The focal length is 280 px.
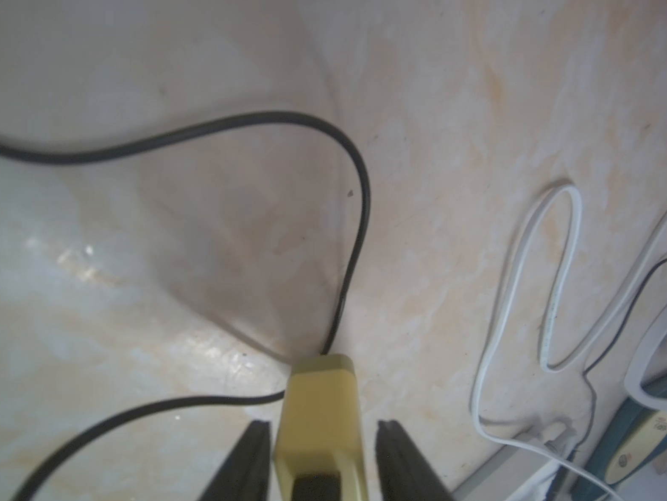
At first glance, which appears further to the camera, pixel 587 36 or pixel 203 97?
pixel 587 36

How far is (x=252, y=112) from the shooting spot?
8.4cm

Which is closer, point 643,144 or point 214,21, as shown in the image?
point 214,21

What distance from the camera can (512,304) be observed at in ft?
0.61

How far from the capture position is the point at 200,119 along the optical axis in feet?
0.26

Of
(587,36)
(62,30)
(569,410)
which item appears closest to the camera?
(62,30)

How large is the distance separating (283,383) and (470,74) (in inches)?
5.54

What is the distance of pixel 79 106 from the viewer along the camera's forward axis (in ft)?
0.22

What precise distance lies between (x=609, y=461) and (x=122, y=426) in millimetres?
549

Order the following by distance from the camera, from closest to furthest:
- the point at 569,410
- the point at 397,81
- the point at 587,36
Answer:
1. the point at 397,81
2. the point at 587,36
3. the point at 569,410

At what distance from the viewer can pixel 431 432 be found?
7.95 inches

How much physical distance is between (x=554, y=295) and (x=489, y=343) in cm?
5.5

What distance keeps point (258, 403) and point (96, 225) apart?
9.3cm

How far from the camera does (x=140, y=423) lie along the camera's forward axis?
0.10 m

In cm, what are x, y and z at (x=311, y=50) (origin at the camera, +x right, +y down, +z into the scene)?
(-0.7, -5.6, 8.5)

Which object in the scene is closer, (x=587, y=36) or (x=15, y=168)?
(x=15, y=168)

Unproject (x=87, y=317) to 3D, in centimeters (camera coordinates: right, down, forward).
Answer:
(-7.7, 2.0, 8.2)

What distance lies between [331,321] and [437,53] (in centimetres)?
10.4

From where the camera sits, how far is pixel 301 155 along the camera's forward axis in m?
0.10

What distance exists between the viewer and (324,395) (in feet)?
0.31

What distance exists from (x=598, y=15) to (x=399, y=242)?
12.1 cm

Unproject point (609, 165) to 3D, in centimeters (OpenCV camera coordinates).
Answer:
(15.6, -4.5, 17.6)

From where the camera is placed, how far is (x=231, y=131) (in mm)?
83
